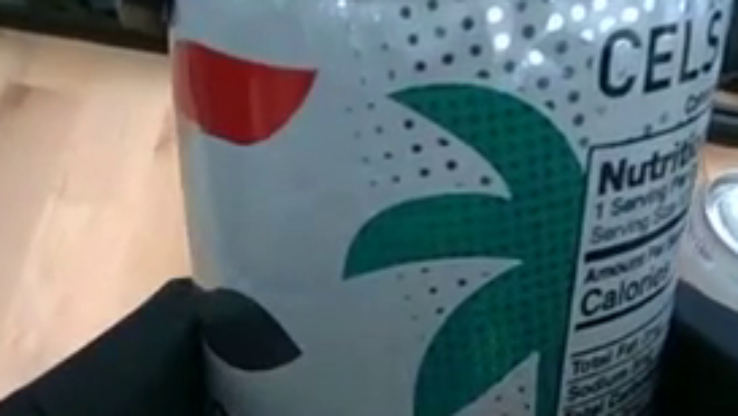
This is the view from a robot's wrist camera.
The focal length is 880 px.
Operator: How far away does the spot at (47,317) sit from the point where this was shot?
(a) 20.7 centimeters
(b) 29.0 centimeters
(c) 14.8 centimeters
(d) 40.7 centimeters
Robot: (d) 40.7 centimeters
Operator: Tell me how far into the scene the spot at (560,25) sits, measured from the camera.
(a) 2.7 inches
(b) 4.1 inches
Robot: (a) 2.7 inches
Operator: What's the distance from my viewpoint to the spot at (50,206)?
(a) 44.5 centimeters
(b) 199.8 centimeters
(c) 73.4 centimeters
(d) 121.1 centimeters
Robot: (a) 44.5 centimeters
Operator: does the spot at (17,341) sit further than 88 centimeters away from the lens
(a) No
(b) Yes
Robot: (a) No
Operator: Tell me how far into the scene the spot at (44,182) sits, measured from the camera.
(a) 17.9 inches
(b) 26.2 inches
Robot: (a) 17.9 inches
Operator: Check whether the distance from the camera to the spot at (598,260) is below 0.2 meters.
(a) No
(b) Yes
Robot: (b) Yes
